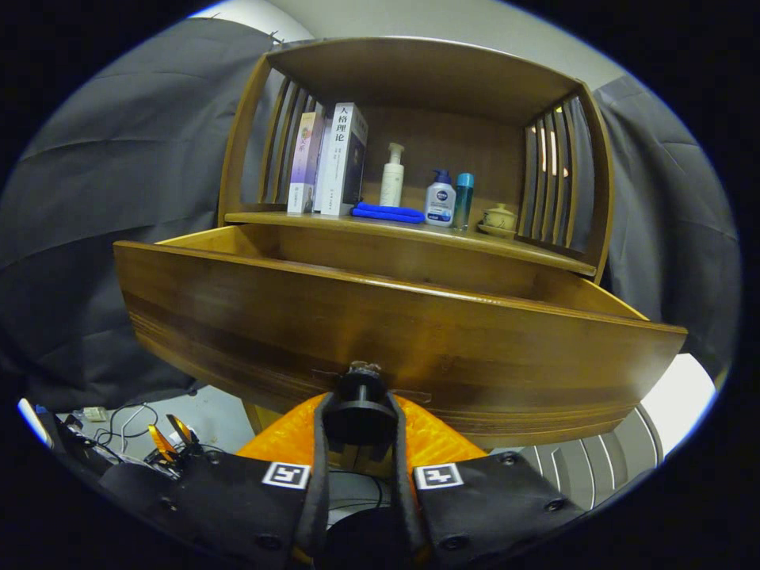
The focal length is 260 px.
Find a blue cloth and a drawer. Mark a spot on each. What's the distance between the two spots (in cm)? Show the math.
Blue cloth: pixel (379, 212), depth: about 45.7 cm
Drawer: pixel (266, 303), depth: about 13.9 cm
Offset in the image plane: about 19.8 cm
Depth offset = 45.7 - 13.9 = 31.8 cm
Total distance = sqrt(offset in the image plane^2 + depth offset^2) = sqrt(19.8^2 + 31.8^2) = 37.5 cm
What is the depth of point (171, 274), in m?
0.148
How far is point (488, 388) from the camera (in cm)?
13.6
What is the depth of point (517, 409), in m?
0.139
